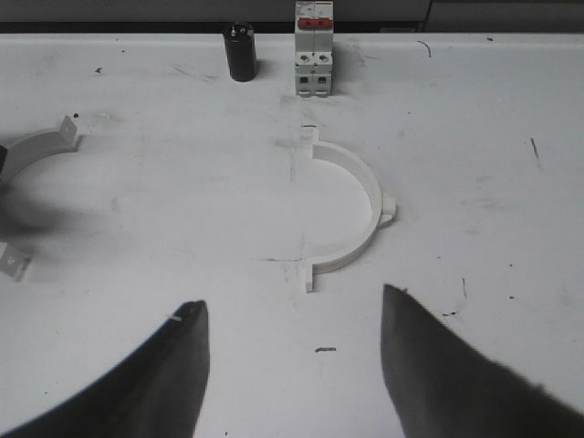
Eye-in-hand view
### What's the distance to the surface at 143,210 from the camera position in inches?
Roughly 15.6 inches.

### Okay, the surface at 575,41 versus the surface at 42,297: which one's closer to the camera?
The surface at 42,297 is nearer the lens.

### What's the camera's distance to the surface at 499,338 in inches?
It's 13.0 inches away.

### distance from camera to the surface at 261,112 in inches?
It's roughly 17.7 inches from the lens.

### What depth would a depth sensor at the camera report for the surface at 133,187 in inches?
It's 16.0 inches away.

### Find the depth of the surface at 188,109. Report lengths in inches.
Roughly 17.9 inches from the viewpoint.

